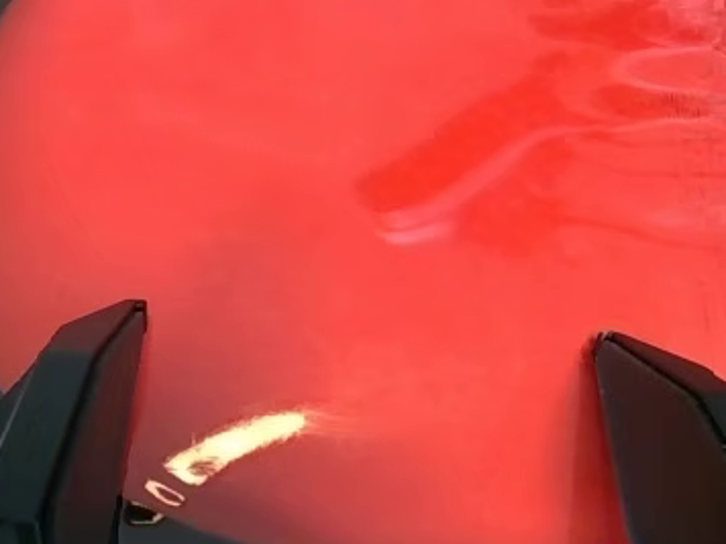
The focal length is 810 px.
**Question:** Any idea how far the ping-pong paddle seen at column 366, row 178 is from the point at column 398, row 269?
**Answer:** Roughly 2.0 cm.

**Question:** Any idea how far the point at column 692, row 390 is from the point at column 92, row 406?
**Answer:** Roughly 7.3 cm.

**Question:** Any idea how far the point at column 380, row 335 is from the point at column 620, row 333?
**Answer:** Roughly 3.7 cm.

